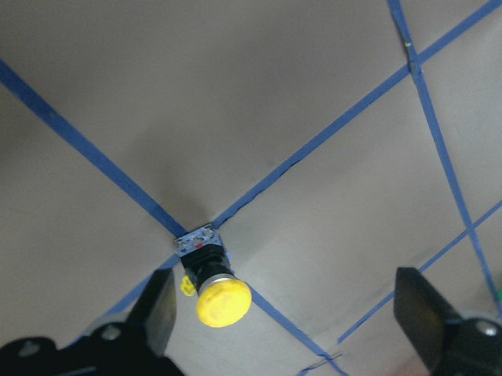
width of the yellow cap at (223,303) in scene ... 4 cm
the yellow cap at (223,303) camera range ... 24 cm
